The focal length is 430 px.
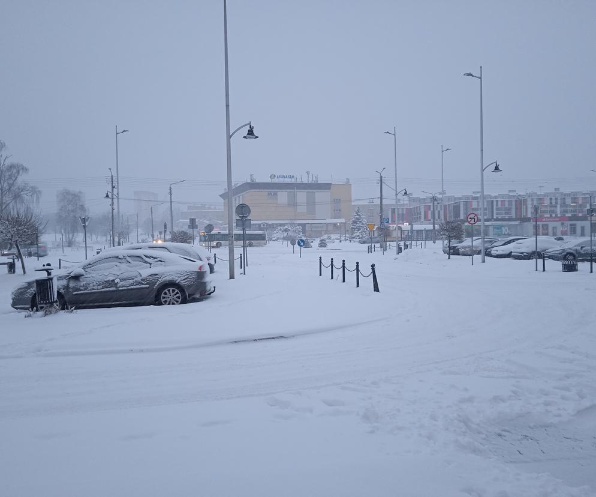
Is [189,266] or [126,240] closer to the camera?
[189,266]

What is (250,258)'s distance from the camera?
35.6 meters

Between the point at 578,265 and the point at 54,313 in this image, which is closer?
the point at 54,313

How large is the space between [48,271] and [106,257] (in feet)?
4.63

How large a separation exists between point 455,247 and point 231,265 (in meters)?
24.5

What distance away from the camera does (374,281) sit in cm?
1354

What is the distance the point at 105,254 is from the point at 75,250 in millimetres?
55169

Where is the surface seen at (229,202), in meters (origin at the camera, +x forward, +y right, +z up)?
(17.14, -2.73, 1.84)

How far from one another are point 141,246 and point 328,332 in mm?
10998

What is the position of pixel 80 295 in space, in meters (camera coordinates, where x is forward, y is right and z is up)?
(10.16, -5.17, -1.11)

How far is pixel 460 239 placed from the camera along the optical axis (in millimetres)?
35531

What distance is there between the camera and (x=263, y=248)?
5741 centimetres

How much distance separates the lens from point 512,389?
5.10m

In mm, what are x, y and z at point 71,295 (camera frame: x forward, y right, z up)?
(10109, -5376, -1115)

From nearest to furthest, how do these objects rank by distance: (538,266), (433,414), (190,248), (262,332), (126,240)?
(433,414)
(262,332)
(190,248)
(538,266)
(126,240)

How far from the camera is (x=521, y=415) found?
176 inches

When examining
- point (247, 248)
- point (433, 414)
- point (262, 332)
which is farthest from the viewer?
point (247, 248)

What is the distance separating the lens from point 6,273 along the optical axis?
84.8ft

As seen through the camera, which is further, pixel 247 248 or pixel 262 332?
pixel 247 248

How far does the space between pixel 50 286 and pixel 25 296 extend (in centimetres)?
100

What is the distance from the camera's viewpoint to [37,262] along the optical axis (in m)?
34.2

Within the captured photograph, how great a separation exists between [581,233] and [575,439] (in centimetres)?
8233

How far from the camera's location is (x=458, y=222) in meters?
35.4
